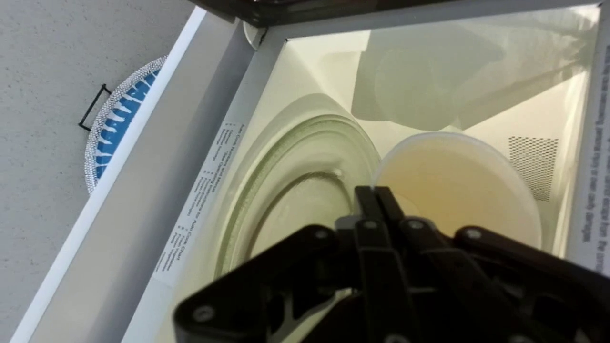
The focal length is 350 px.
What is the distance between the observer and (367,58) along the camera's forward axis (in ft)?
0.902

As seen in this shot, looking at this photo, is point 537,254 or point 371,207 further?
point 371,207

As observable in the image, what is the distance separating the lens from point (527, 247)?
0.371ft

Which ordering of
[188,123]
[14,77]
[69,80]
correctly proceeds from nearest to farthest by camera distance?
[188,123]
[14,77]
[69,80]

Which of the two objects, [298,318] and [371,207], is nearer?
[298,318]

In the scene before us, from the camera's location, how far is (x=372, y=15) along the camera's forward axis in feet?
0.756

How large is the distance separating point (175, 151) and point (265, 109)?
2.93 inches

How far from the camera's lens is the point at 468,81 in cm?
25.5

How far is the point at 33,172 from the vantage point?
0.612 metres

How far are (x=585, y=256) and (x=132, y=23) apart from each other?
2.642 feet

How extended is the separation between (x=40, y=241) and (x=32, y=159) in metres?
0.151

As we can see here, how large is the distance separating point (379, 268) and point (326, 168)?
0.814 feet

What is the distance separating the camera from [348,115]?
0.351 m

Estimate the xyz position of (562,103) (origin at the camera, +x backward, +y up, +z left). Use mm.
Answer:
(-238, 47, -173)

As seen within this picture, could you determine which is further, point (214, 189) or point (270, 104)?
point (270, 104)

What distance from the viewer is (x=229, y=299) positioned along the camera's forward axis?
8.9 centimetres

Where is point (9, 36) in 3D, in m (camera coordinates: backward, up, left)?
(-0.566, 0.220, 0.483)

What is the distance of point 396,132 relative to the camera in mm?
390

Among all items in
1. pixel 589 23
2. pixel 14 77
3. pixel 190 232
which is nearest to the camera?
pixel 589 23

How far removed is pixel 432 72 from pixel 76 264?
0.275m

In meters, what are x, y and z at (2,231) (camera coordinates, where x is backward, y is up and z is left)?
(-0.590, -0.099, 0.515)

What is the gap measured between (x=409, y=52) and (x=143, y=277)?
25.0 cm

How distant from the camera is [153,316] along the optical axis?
0.733 feet
